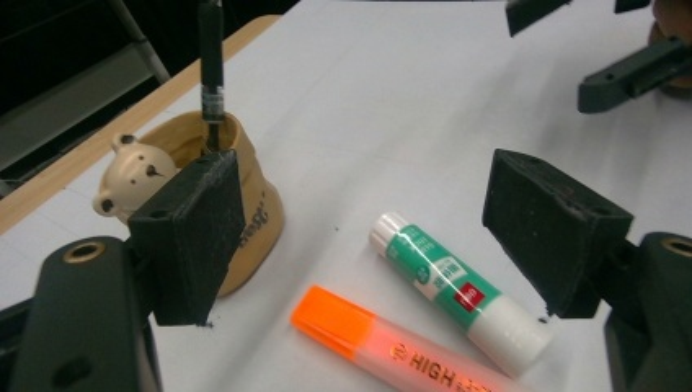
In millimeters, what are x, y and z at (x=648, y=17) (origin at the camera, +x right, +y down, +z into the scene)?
(285, -168, 330)

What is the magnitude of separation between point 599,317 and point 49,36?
1779 mm

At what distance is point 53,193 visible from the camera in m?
0.341

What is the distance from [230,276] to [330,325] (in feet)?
0.213

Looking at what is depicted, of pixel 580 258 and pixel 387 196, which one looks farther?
pixel 387 196

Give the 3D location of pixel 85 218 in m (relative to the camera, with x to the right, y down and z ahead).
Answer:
(-0.210, 0.018, 0.284)

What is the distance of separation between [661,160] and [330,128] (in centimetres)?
22.8

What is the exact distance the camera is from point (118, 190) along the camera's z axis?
0.138m

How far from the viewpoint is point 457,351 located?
0.165 metres

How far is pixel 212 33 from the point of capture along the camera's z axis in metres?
0.178

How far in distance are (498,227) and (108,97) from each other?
1.787m

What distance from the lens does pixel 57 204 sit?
302 mm

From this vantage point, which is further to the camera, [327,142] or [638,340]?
[327,142]

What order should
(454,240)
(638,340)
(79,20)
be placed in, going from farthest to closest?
(79,20) > (454,240) > (638,340)

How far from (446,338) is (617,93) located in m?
0.140

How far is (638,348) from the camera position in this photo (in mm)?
64

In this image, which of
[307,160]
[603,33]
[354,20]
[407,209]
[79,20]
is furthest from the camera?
[79,20]

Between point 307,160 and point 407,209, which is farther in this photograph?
point 307,160

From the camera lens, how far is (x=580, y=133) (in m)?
0.244

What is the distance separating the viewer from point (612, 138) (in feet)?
0.773

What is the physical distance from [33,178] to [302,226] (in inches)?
13.22

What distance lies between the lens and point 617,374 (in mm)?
67

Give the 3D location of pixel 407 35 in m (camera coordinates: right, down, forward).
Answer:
(0.070, -0.180, 0.394)
